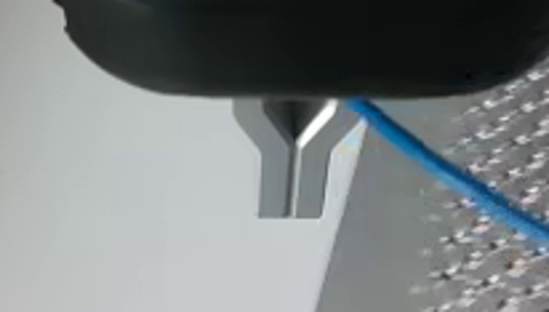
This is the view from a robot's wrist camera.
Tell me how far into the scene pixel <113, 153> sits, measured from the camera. 51.6 centimetres.
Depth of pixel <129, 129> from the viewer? 52.2 centimetres.
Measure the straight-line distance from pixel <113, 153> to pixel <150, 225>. 6.3 centimetres.
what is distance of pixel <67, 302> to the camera 47.2 centimetres.
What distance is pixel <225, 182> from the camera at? 48.0 centimetres.
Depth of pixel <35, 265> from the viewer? 49.2 centimetres.
